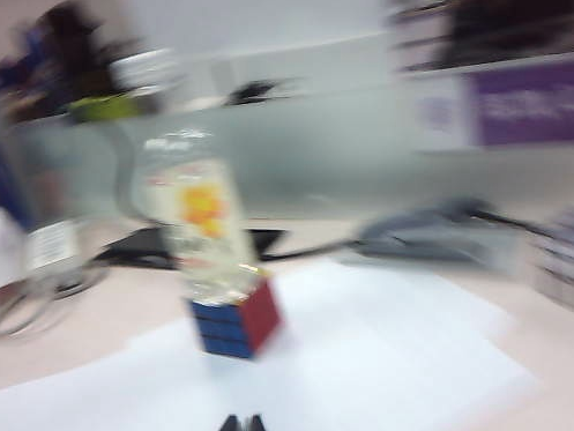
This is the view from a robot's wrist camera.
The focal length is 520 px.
> Camera-to-surface at 220,218 range (cm)? Number only.
42
> From this vantage point, how far off is the surface at 527,342 (cm)? Number only.
40
> Between the surface at 79,121 and the surface at 355,285, what's closest to the camera?
surface at 355,285
> The surface at 387,358 — depth (cm)? Number only.
42
> How far is the surface at 133,123 from where the picture was taken (cm)? Number only.
78
> Give me the depth of the surface at 184,16. (Unit: cm) Number only.
90
> How distant is the surface at 527,342 from the surface at 133,123 (cm)? Number only.
61
